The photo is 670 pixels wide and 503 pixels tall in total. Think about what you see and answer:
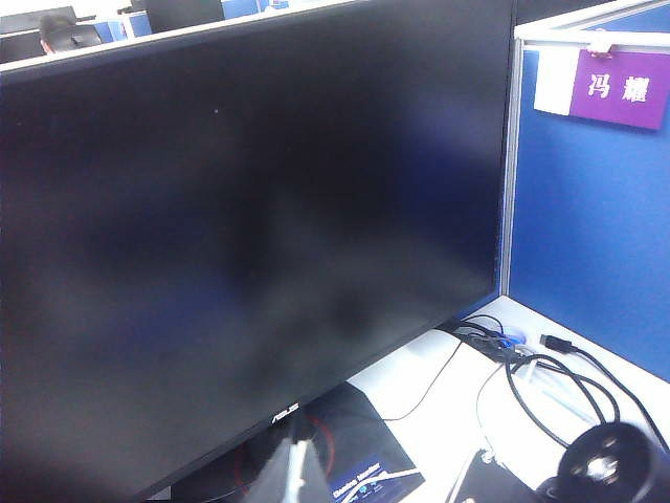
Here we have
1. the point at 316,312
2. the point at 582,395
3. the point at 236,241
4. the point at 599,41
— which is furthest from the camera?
the point at 582,395

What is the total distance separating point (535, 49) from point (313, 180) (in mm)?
464

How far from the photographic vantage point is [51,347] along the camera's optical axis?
0.326m

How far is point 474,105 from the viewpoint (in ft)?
1.531

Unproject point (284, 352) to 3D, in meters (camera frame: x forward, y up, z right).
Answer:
(0.450, -0.094, -0.056)

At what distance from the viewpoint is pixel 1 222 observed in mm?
281

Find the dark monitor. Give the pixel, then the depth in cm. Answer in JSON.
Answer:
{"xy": [242, 240], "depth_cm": 37.5}

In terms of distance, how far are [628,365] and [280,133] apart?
66.5 centimetres

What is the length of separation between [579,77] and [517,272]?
358mm

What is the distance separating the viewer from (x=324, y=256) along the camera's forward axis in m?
0.430

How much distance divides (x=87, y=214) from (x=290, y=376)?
9.65 inches

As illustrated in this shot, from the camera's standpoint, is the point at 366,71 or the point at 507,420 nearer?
the point at 366,71

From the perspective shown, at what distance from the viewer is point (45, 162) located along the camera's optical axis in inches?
11.11

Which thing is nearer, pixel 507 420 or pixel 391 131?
pixel 391 131

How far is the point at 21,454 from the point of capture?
1.129ft

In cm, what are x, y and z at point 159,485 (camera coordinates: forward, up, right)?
(42.9, -20.9, -16.5)

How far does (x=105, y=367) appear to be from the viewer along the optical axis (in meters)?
0.353

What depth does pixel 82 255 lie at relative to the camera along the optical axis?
31.3cm
